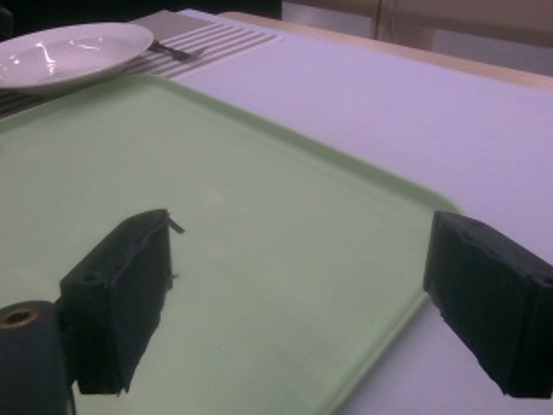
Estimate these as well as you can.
> Which object, the point at <116, 369> or the tray located at <159, 156>, has more distance to the camera? Answer 'not visible' if you can't see it.
the tray located at <159, 156>
> Quick check: how far is the point at <384, 168> from the point at <429, 301>, in centimeters?
approximately 12.2 cm
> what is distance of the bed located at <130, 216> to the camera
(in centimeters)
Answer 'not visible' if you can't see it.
not visible
